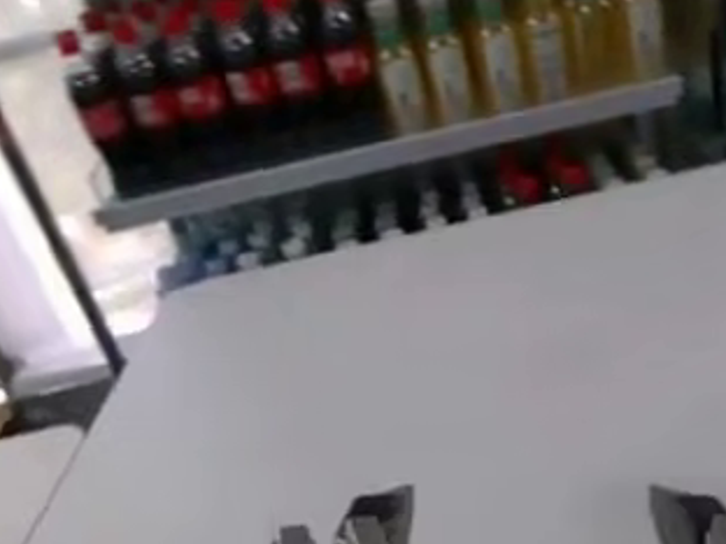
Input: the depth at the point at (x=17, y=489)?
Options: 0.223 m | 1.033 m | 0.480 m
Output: 0.480 m
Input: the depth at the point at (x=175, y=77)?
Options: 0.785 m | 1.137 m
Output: 1.137 m
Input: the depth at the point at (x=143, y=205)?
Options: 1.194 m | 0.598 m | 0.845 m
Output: 1.194 m
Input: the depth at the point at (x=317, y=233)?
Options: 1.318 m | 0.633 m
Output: 1.318 m
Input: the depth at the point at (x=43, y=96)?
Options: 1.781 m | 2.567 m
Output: 1.781 m
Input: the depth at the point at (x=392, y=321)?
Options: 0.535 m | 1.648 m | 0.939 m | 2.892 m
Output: 0.535 m
